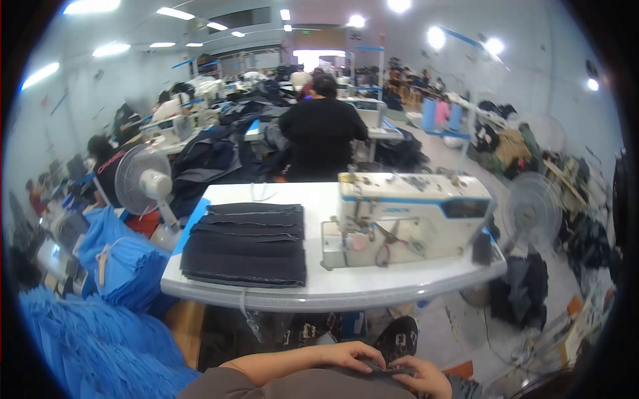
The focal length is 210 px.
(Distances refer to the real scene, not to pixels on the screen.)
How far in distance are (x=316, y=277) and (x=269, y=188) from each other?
441 mm

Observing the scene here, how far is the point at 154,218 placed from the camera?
100.3 centimetres

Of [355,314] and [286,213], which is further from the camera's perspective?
[355,314]

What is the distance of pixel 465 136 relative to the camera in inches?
24.72

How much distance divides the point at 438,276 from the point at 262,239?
0.519m

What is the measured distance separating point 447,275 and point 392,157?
1.888 m

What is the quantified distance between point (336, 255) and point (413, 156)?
1.981 metres

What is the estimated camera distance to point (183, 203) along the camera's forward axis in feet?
3.116

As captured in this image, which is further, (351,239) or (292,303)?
(351,239)

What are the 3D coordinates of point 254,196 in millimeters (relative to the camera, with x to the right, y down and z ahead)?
(-243, -15, 790)

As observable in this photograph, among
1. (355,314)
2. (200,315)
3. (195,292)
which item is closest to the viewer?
(195,292)

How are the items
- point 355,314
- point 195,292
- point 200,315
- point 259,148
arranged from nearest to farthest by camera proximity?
point 195,292, point 200,315, point 355,314, point 259,148

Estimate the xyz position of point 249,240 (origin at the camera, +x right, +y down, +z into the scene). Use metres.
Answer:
(-0.177, 0.106, 0.514)

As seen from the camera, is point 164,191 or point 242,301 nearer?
point 242,301

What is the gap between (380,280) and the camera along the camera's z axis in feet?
1.651

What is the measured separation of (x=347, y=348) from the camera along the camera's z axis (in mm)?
305

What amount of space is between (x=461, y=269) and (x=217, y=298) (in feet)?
2.409

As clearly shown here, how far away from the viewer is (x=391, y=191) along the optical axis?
0.451 meters

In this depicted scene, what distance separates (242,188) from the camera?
0.817 metres

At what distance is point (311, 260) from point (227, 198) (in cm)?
44.1

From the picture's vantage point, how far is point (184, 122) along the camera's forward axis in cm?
124.6

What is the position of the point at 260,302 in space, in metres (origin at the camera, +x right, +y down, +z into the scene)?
(-0.142, 0.263, 0.466)

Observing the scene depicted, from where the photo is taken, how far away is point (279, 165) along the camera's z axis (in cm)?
132.1
